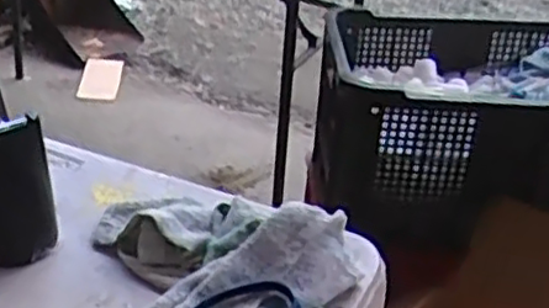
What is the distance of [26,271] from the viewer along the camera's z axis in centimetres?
53.8

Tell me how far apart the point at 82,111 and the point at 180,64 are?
1.419 feet

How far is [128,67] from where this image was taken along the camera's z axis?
271.9 cm

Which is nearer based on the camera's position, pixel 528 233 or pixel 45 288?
pixel 45 288

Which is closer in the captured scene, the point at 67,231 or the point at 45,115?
the point at 67,231

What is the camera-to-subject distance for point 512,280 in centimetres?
117.2

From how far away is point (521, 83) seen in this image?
138.5cm

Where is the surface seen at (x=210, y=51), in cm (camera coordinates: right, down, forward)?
(-23.0, -36.6, 289.6)

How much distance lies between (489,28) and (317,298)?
1.108 metres

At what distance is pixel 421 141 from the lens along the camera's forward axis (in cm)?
124.7

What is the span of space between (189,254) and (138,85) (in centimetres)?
214.5

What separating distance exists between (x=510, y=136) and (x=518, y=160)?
60mm

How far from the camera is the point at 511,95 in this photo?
1.351m

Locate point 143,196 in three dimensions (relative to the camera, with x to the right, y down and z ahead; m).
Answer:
(-0.100, 0.032, 0.612)

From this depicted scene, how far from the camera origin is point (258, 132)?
2643 mm

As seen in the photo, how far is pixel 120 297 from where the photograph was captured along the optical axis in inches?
20.39

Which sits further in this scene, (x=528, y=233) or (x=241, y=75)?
(x=241, y=75)

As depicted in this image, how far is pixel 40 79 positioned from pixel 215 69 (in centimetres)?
59.4

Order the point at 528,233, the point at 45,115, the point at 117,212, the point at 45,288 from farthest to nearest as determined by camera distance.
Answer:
the point at 45,115 → the point at 528,233 → the point at 117,212 → the point at 45,288

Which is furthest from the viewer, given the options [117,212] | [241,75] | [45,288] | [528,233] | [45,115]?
[241,75]

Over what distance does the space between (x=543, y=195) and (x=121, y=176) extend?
880 millimetres

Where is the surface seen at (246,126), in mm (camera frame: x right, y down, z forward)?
(-94, -90, 2640)

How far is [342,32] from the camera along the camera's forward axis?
4.643ft
